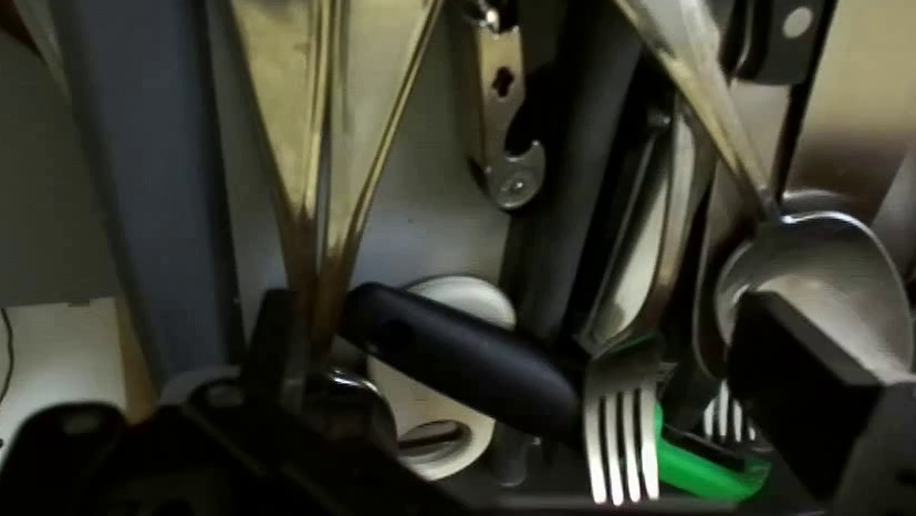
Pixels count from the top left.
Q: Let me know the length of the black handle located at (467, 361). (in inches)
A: 3
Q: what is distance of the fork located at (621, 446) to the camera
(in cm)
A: 25
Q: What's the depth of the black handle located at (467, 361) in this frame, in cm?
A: 23
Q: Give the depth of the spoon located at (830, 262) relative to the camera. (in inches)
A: 9
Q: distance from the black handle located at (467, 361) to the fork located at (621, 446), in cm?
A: 6
